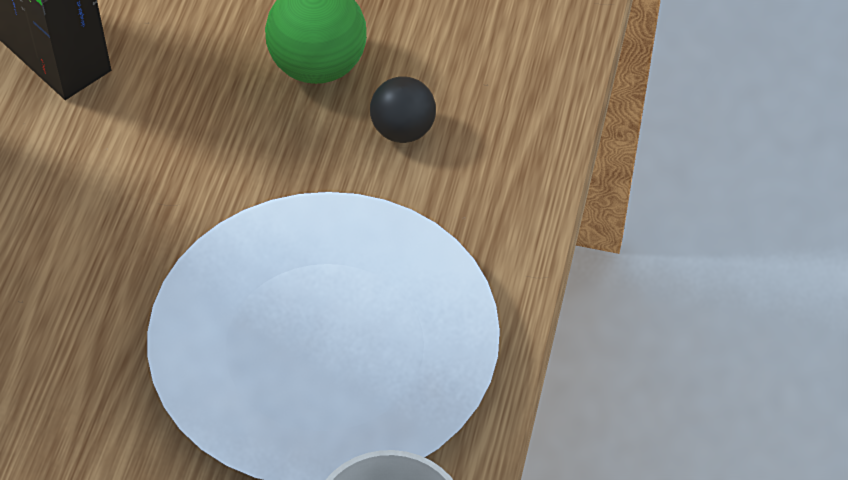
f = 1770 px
Say the depth of the ball at [315, 38].
Options: 76.8 inches | 25.7 inches | 14.9 inches | 44.5 inches
44.5 inches
From this vantage point, how far off is the plate at [322, 335]?
Options: 25.4 inches | 41.6 inches
41.6 inches
The ball at [315, 38] from the plate at [322, 335], distance?
Options: 70.8 inches | 34.0 inches | 16.4 inches | 7.9 inches
7.9 inches
Tell me the distance between point [521, 126] and point [477, 283].
Options: 1.2 inches | 0.5 inches | 2.6 inches | 5.6 inches
5.6 inches
Depth reading at point [227, 226]?
Options: 10.0 inches | 20.6 inches | 42.8 inches | 88.6 inches
42.8 inches
what's the real distance point [227, 226] to point [125, 45]
Options: 0.8 inches | 7.3 inches | 3.5 inches | 1.6 inches
7.3 inches
How far is it from point [221, 308] over to point [350, 59]?
Options: 34.8 inches | 3.6 inches | 16.3 inches | 7.6 inches
7.6 inches
